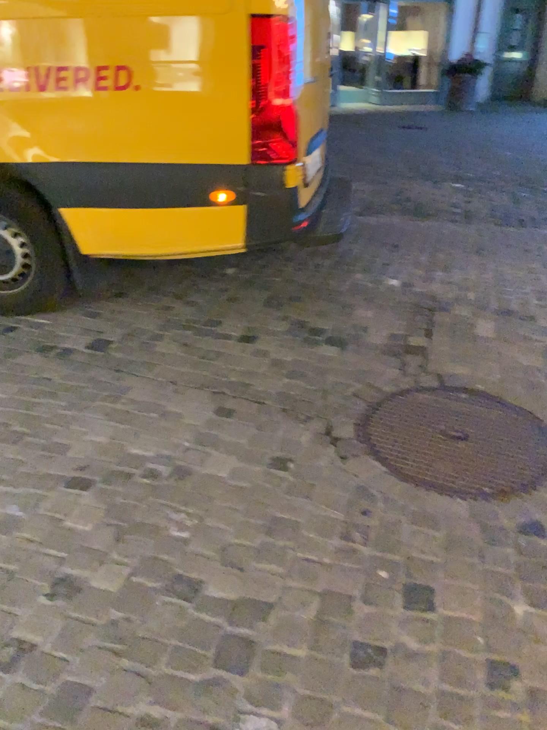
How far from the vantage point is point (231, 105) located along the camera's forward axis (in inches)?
101

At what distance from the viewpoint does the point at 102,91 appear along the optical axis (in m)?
2.60

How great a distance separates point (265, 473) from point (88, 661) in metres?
0.83

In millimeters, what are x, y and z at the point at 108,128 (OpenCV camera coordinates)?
(-723, -1007, 2666)

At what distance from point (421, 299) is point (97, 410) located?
1.90 metres

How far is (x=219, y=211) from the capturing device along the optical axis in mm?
2785

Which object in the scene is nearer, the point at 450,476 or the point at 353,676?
the point at 353,676

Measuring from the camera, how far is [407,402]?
2490mm

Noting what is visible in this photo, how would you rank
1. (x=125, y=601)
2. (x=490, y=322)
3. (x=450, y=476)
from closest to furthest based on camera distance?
(x=125, y=601), (x=450, y=476), (x=490, y=322)

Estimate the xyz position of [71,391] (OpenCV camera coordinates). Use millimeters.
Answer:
(-849, 142, 2553)

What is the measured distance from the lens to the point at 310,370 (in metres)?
2.70

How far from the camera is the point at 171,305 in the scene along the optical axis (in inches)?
131

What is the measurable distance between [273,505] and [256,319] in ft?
4.64

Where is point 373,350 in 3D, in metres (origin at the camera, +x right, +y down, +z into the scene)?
(0.48, -0.03, 2.87)

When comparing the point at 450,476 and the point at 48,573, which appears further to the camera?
the point at 450,476

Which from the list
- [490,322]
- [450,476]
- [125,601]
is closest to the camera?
[125,601]

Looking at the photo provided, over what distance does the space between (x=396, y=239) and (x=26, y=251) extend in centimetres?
256

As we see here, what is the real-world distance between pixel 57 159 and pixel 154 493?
1668mm

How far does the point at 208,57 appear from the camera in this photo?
248 centimetres

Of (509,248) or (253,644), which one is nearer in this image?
(253,644)

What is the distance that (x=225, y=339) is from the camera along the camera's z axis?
297cm

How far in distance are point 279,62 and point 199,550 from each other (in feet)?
6.22

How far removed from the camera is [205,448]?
2.20 m
